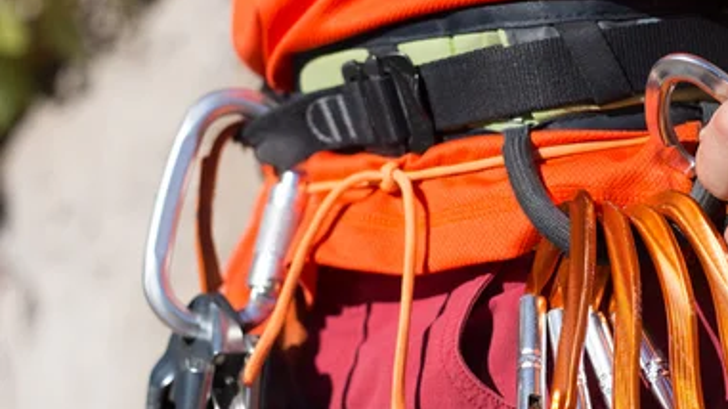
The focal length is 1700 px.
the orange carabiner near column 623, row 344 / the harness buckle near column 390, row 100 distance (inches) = 5.8
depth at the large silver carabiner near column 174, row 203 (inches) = 28.8
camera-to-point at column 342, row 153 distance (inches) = 28.4
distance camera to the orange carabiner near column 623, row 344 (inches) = 24.5
